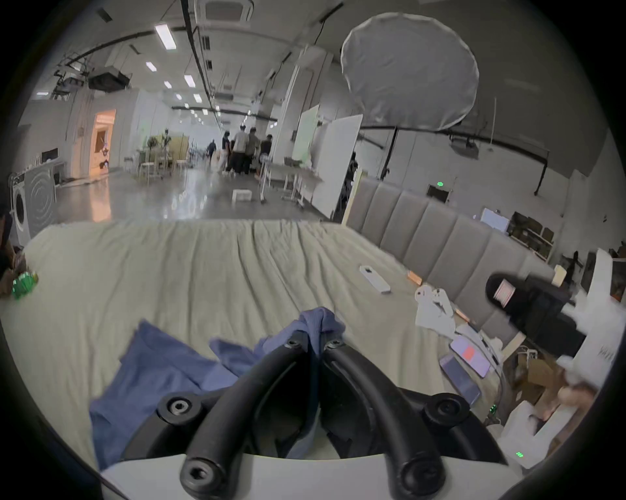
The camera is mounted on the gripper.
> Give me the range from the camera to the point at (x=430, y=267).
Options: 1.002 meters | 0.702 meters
0.702 meters
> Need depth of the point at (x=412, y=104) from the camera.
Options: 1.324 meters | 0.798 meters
0.798 meters
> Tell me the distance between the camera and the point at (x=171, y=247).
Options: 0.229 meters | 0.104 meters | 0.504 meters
0.504 meters
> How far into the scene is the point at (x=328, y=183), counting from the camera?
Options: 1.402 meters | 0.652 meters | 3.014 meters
3.014 meters
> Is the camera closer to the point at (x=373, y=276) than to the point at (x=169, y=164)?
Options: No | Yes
Yes
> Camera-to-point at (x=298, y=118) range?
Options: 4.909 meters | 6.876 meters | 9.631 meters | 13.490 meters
4.909 meters
